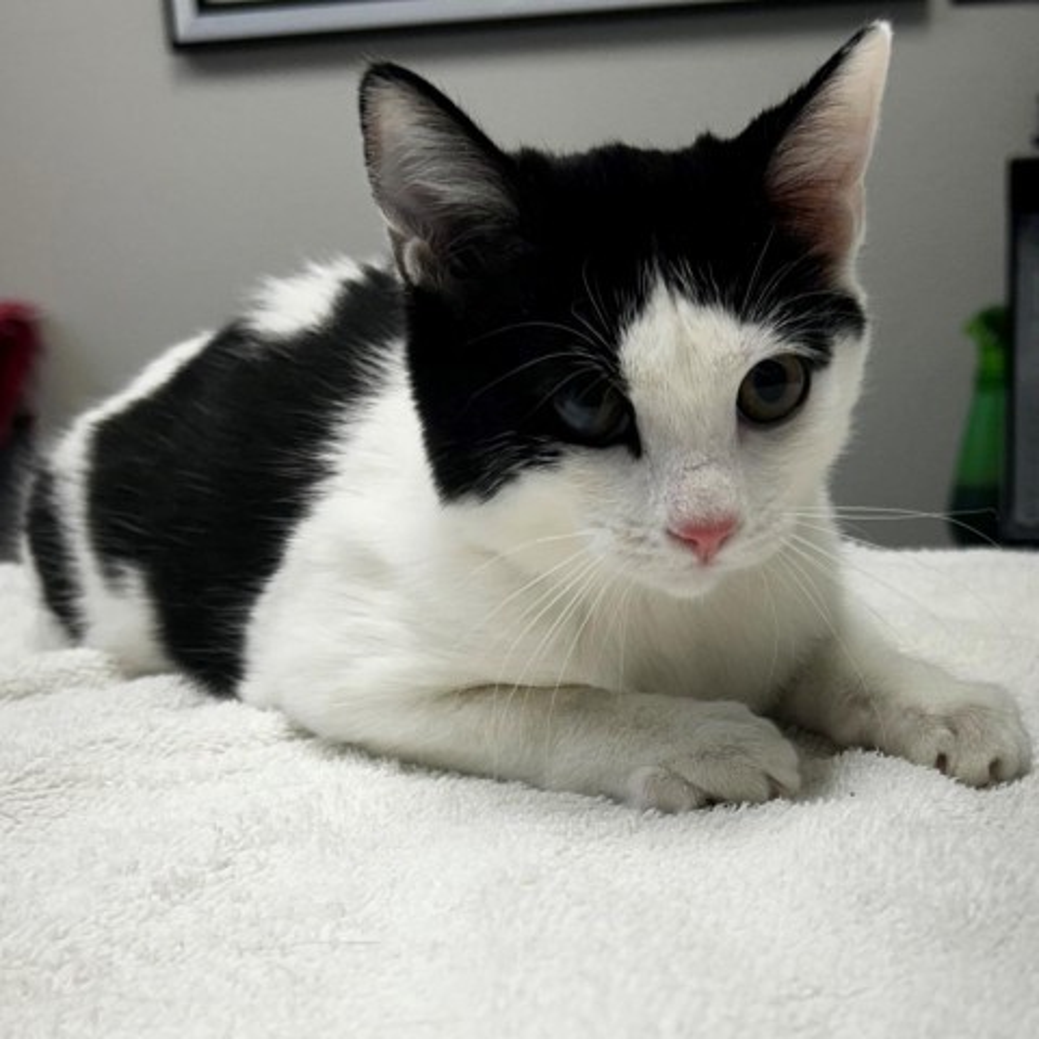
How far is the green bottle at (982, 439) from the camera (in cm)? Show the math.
Opposite edges: (992, 306), (973, 543)
True span ≈ 11.4 cm
Span in the image = √((992 - 973)² + (543 - 306)²) = 238 px
Focal length ≈ 1150 px
Depth = focal length × true span / span in the image = 1150 × 11.4 / 238 = 55.1 cm
